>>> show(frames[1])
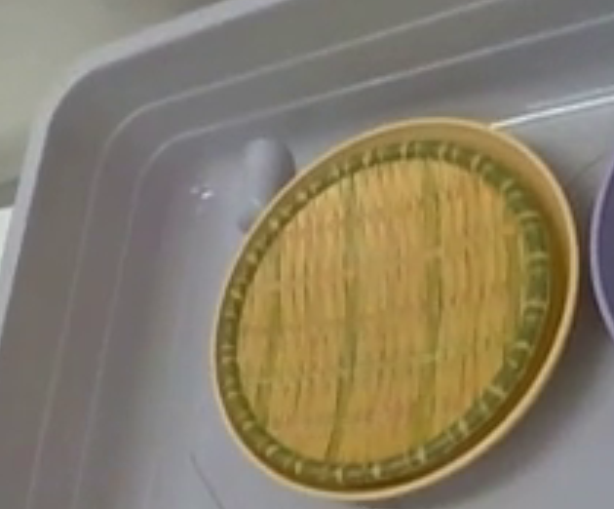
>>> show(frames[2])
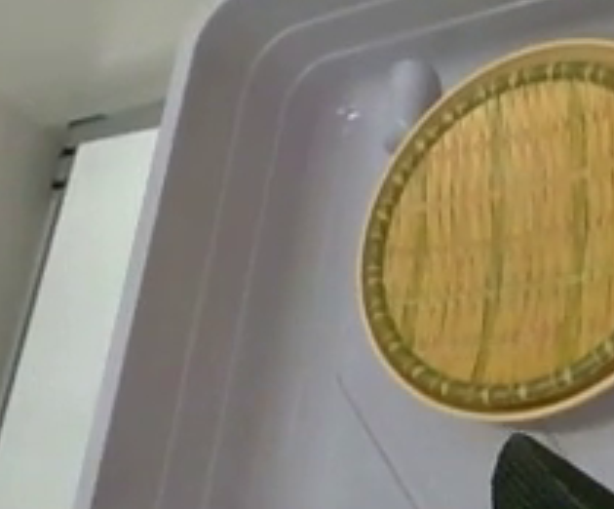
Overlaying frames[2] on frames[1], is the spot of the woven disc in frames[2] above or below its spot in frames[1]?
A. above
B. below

A.

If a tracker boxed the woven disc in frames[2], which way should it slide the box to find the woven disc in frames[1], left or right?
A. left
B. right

A.

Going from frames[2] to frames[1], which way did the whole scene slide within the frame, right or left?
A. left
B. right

A.

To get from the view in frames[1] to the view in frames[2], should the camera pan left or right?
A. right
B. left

B.

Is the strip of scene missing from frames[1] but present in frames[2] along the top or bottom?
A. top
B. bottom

B.

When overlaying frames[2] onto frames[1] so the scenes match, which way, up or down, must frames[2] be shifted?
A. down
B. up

A.

